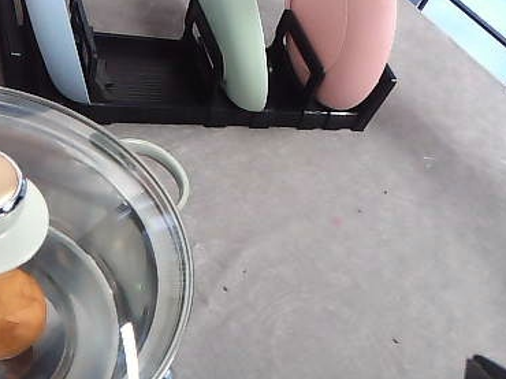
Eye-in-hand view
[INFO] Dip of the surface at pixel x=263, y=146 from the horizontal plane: 0°
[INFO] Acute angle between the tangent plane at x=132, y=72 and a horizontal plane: 1°
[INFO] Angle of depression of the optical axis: 44°
